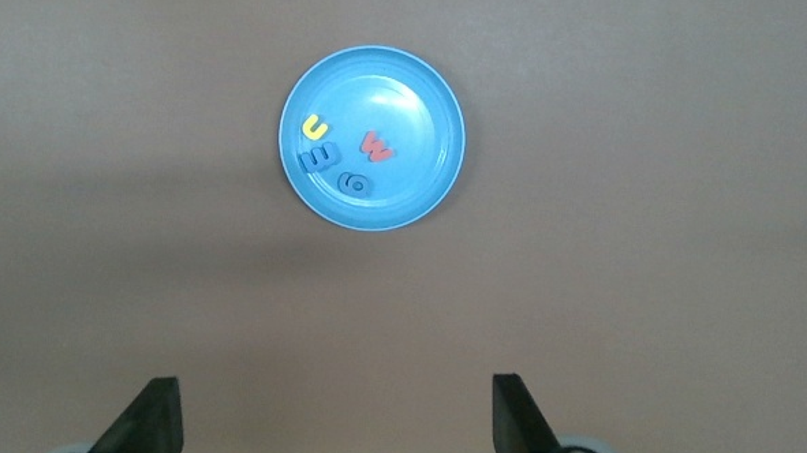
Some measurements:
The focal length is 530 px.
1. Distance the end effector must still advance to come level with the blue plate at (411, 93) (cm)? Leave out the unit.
41.9
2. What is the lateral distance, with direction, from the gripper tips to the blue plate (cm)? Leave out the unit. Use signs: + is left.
-5.6
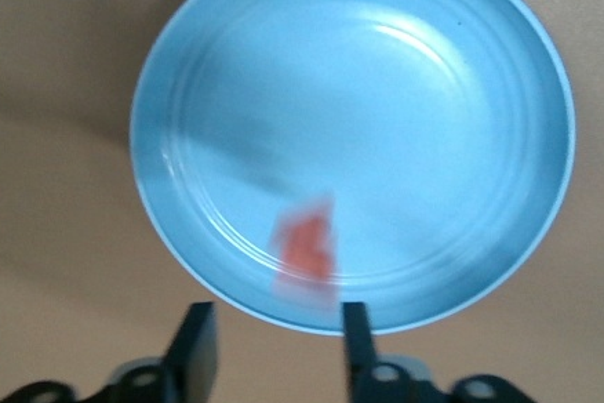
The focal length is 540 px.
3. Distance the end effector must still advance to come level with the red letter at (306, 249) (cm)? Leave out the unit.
11.3
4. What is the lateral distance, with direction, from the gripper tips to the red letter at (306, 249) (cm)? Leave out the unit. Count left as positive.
-0.9
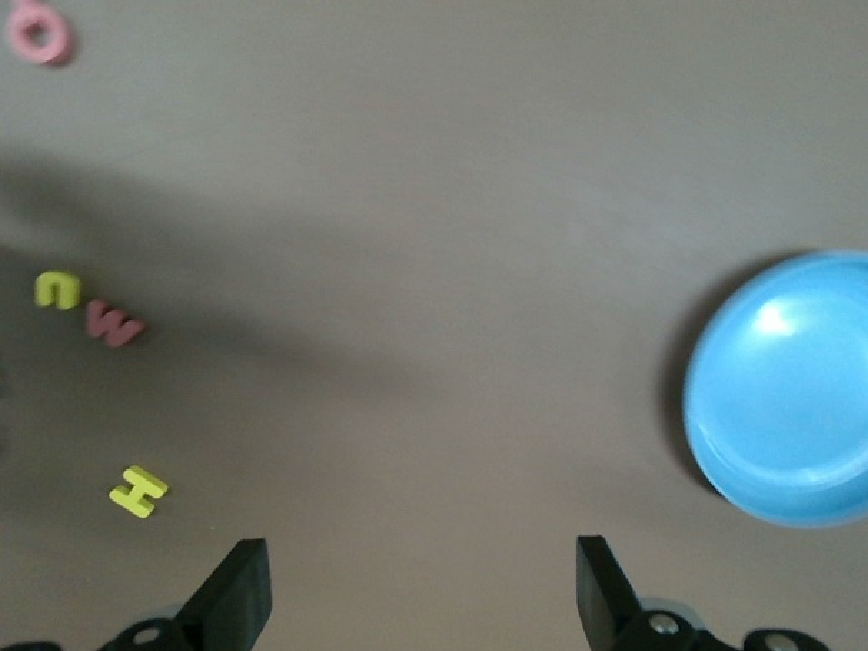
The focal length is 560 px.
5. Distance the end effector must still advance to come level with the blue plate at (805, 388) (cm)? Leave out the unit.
23.7
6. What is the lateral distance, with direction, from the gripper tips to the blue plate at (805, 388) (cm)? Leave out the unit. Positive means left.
-26.6
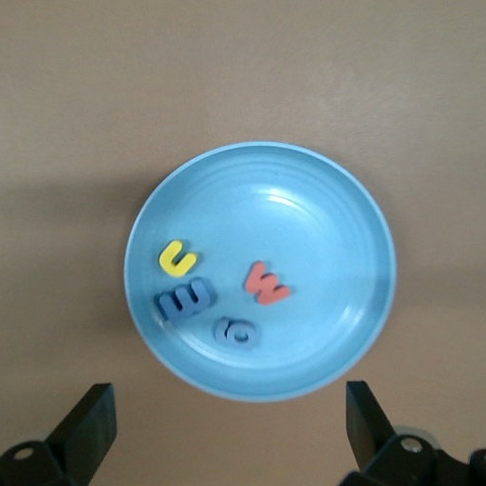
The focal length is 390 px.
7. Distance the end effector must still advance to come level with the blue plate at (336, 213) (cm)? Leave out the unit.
13.5
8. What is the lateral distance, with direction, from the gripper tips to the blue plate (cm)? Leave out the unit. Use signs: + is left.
-7.1
